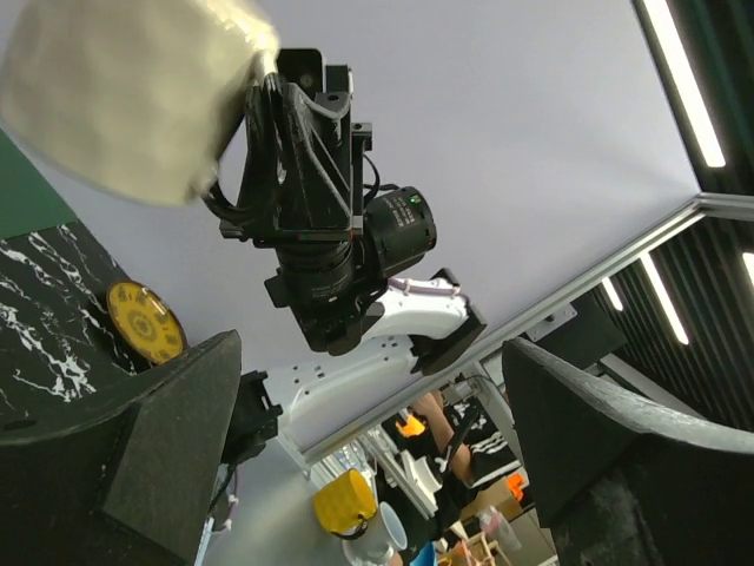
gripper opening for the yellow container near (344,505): 0.101 m
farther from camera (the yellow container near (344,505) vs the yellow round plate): The yellow container
